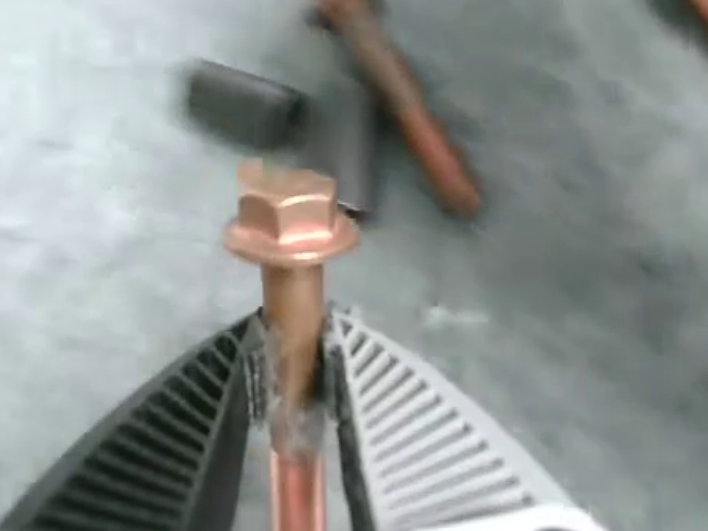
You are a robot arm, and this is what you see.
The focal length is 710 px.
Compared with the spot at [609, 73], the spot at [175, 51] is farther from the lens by 0.047 m.
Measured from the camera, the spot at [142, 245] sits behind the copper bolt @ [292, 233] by 0.109 m.
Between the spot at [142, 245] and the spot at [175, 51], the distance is 0.066 m.
